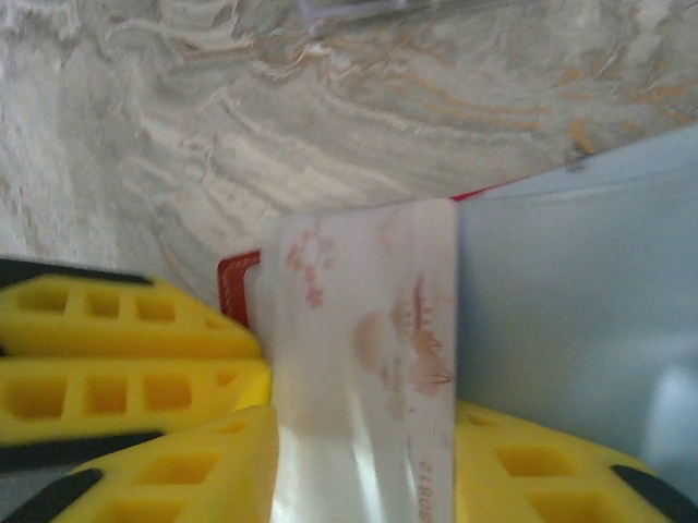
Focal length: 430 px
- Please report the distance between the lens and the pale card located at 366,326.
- about 3.6 in
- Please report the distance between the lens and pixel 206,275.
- about 5.6 in
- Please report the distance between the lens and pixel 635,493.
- about 2.2 in
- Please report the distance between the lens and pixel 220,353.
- about 4.5 in
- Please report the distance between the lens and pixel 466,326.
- about 3.3 in
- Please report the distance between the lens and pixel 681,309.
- about 2.7 in
